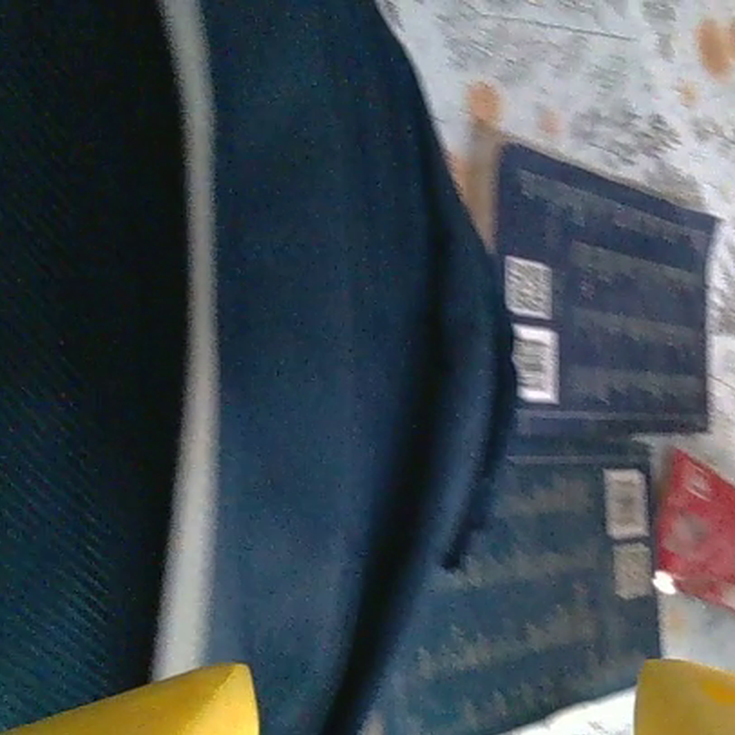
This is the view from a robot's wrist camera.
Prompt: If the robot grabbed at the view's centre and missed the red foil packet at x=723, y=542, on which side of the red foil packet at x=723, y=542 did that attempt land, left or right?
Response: left

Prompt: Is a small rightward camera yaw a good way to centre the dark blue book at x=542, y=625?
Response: yes

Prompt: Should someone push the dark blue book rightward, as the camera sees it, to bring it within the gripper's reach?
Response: no

